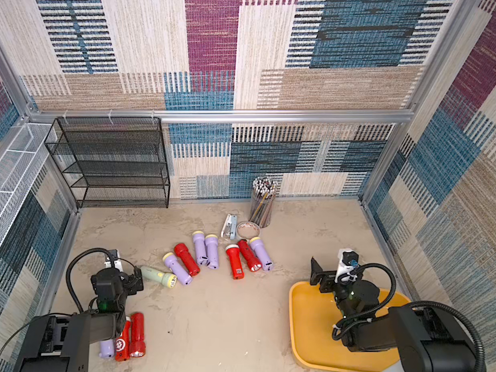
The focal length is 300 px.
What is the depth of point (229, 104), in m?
0.956
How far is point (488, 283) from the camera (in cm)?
71.9
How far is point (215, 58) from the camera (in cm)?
83.7
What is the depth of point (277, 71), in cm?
87.2
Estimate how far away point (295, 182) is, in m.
1.208
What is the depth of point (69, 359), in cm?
45.9
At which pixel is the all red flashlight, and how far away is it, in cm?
(180, 249), 104.9 cm
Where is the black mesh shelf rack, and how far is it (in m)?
(106, 162), 1.113 m
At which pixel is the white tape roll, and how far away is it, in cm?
(246, 229), 112.8 cm
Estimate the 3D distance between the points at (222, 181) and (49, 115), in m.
0.628
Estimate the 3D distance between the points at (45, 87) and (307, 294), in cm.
100.0
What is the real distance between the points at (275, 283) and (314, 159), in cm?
49.0
